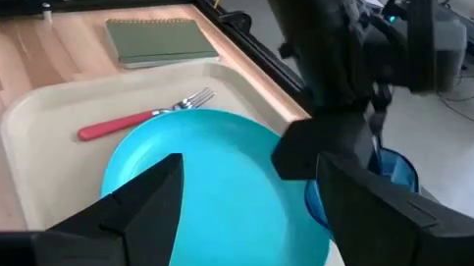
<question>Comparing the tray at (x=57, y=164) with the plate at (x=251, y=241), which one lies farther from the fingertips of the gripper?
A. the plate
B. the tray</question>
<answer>B. the tray</answer>
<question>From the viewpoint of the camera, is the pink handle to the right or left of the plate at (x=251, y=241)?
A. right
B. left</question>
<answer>B. left</answer>
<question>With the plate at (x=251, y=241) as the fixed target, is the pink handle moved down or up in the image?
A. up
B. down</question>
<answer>B. down</answer>
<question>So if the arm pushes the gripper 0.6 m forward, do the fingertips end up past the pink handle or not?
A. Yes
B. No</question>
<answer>A. Yes</answer>
